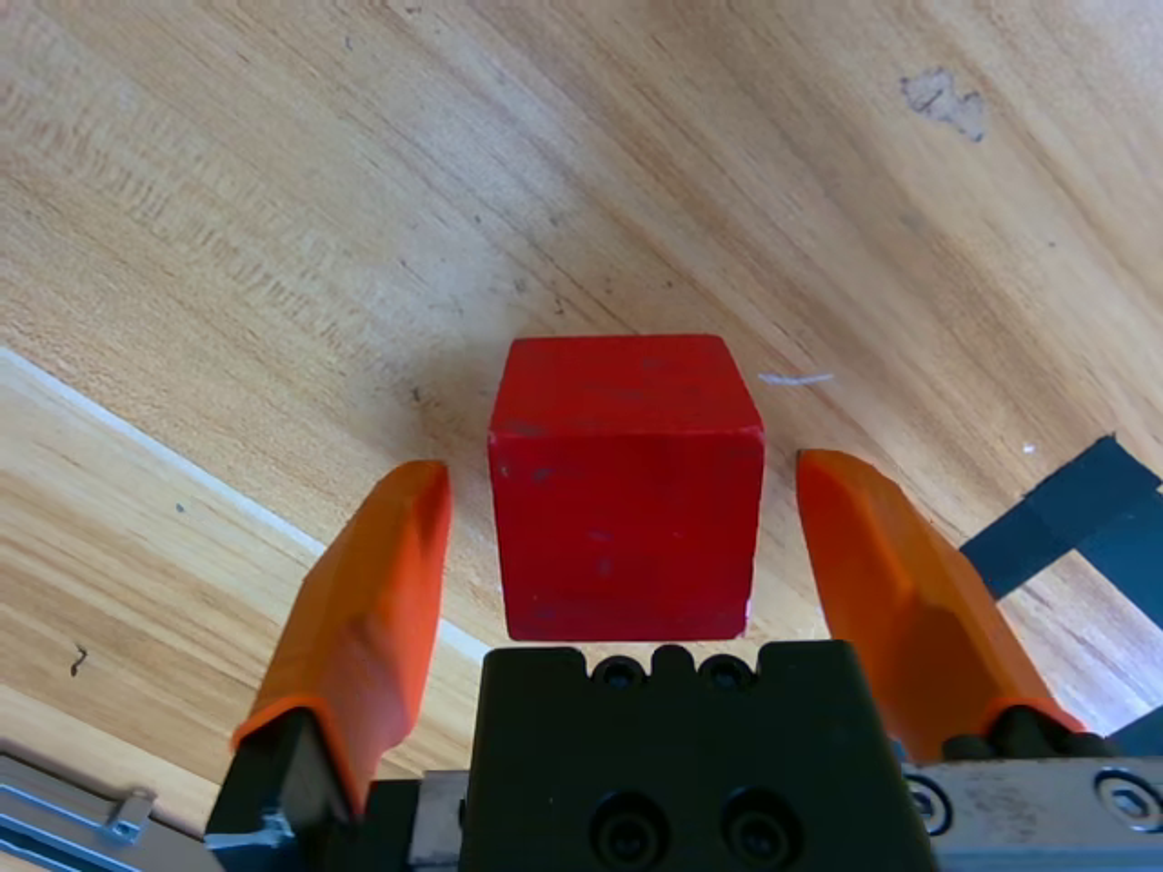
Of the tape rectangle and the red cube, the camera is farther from the tape rectangle.
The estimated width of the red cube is 4 cm.
